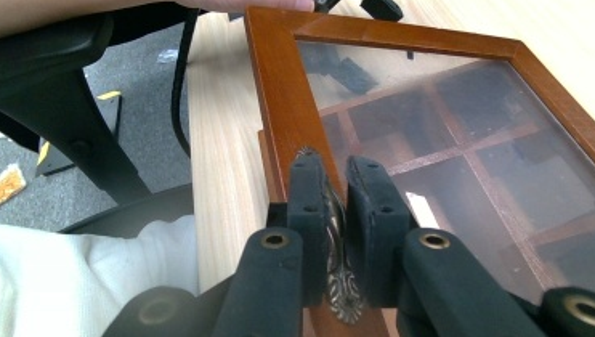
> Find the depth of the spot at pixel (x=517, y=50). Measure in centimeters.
28.1 centimeters
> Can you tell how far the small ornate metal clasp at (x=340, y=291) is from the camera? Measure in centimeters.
9.5 centimeters
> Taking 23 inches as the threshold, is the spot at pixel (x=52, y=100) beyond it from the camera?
No
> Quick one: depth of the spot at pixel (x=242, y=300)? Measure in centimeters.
5.6 centimeters
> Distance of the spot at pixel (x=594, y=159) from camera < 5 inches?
No
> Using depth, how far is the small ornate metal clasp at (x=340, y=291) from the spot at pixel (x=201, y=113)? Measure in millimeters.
307 millimeters
